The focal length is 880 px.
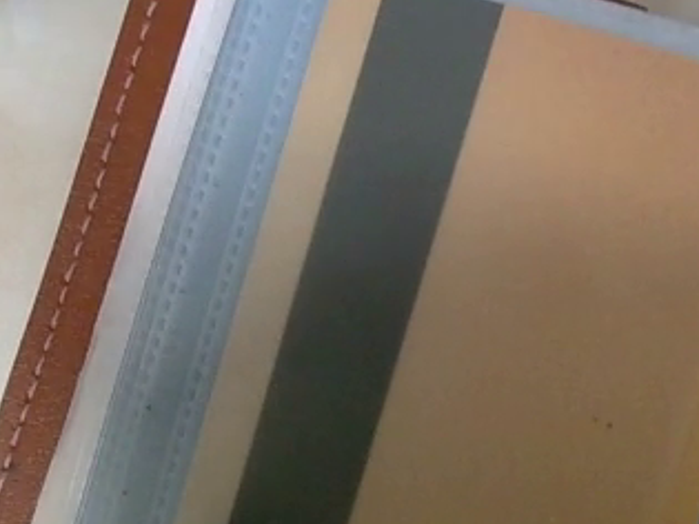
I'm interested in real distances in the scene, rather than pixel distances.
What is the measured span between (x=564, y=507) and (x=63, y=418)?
0.193 feet

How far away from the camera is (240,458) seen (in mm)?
96

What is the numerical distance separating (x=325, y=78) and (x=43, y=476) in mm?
57

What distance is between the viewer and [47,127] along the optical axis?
0.392ft

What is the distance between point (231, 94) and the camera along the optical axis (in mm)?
100

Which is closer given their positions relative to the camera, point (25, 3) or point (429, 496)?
point (429, 496)

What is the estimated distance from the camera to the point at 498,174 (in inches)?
3.53

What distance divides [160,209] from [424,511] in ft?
0.147

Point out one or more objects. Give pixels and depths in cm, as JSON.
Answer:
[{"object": "card holder", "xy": [76, 305], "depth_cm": 10.7}, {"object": "orange-tan card", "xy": [586, 394], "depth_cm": 8.7}]

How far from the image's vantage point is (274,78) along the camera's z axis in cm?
9.9

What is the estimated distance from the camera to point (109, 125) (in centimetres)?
10.6

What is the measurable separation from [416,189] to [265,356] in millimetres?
24

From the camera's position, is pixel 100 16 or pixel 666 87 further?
pixel 100 16

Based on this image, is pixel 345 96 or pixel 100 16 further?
pixel 100 16

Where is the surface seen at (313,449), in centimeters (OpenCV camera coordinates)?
(-0.4, 2.0, 9.4)

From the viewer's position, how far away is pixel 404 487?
0.299 ft

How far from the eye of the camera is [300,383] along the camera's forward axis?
0.094m

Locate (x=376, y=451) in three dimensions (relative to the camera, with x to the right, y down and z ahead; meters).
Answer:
(0.003, 0.020, 0.092)
